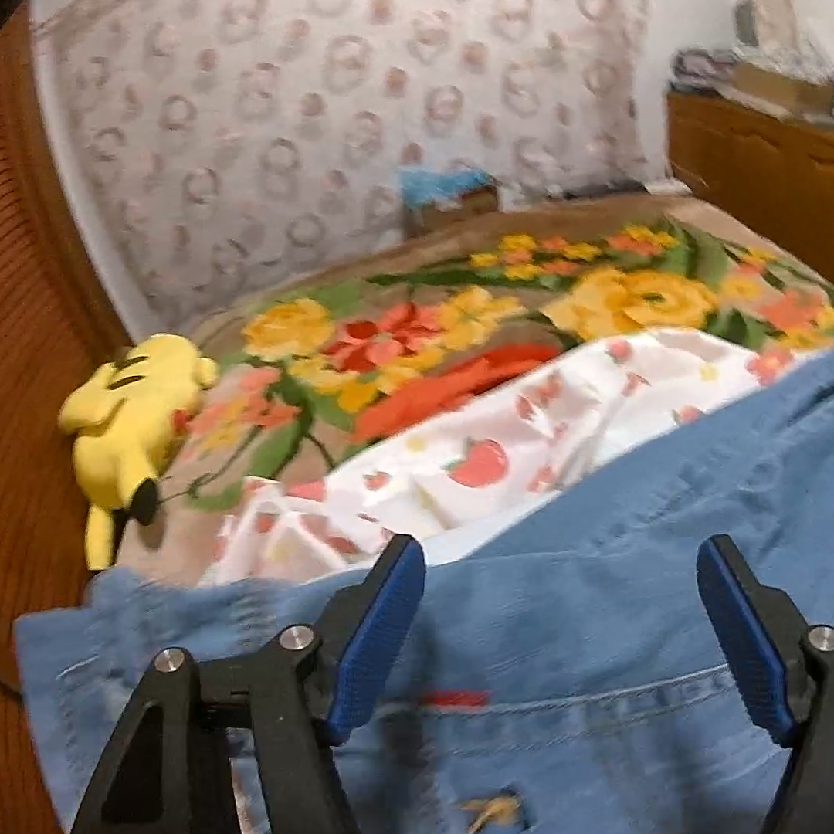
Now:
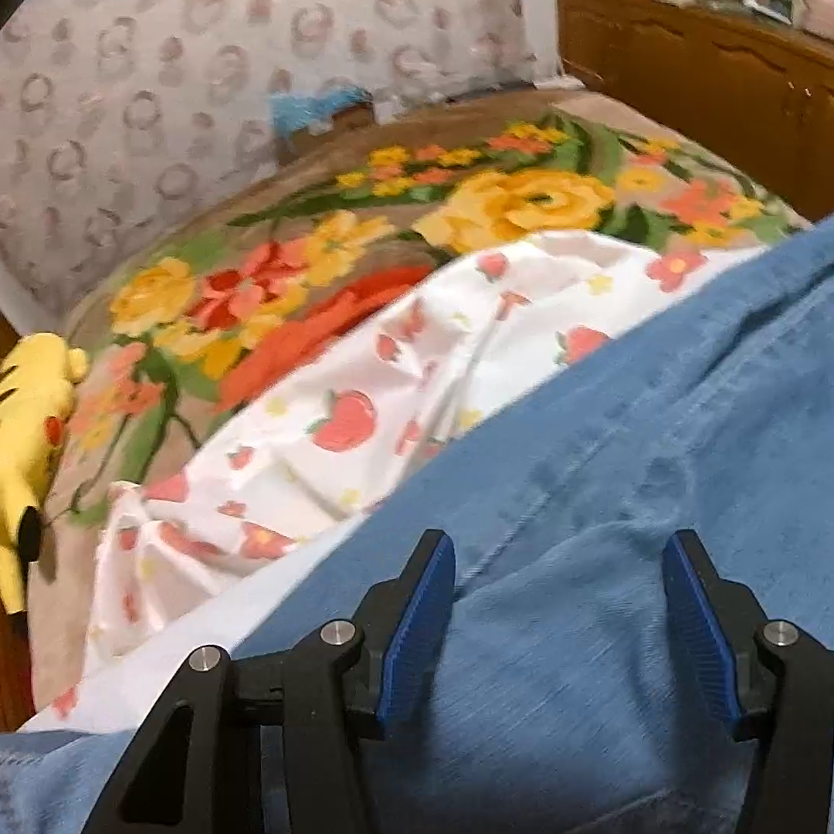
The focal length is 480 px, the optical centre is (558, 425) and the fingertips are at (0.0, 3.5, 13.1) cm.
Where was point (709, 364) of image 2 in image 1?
[785, 423]
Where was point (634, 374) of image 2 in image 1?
[724, 431]
